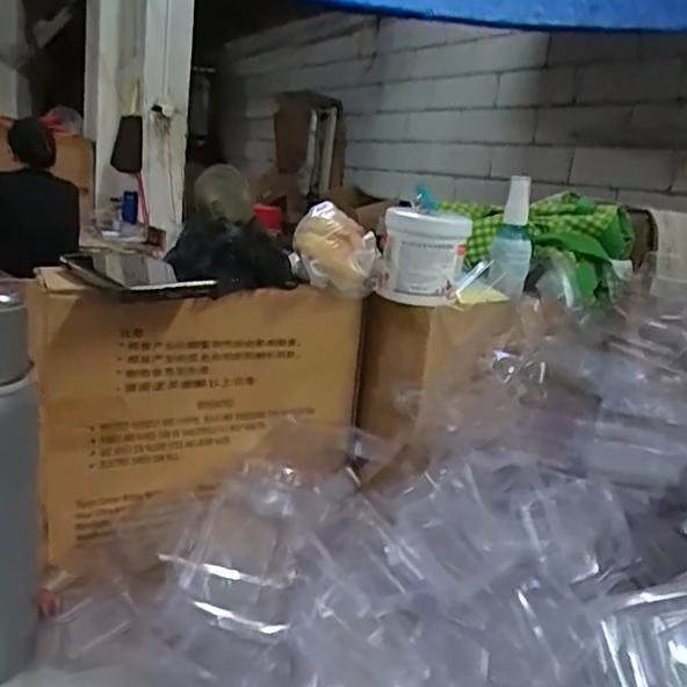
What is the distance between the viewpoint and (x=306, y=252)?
577 mm

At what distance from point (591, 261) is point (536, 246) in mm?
58

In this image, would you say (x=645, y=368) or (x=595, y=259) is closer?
(x=645, y=368)

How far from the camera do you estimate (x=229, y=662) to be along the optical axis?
1.473ft

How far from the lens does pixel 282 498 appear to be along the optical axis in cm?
54.7

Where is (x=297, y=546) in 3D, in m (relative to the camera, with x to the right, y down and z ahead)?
(-0.035, 0.156, 0.502)

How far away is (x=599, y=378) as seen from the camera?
59.2cm

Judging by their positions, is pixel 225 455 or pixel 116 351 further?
pixel 225 455

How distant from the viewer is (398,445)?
57.8 centimetres

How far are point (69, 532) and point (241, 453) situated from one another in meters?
0.159

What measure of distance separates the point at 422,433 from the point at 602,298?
26.2 centimetres

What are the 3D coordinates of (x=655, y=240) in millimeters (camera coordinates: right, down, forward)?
(341, -112, 713)

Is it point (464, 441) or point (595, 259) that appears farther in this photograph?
point (595, 259)

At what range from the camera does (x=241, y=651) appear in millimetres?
452

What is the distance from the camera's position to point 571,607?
1.698ft

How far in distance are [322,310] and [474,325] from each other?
14.3 cm

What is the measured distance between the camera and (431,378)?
594mm

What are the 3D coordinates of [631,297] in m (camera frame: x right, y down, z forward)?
(0.305, -0.049, 0.690)

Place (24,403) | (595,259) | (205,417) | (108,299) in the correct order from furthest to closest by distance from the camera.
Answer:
(595,259), (205,417), (108,299), (24,403)

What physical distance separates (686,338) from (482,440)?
241mm

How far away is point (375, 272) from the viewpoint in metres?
0.627

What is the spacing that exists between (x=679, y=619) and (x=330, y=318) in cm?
37.3

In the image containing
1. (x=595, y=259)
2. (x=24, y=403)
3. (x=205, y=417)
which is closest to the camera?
(x=24, y=403)
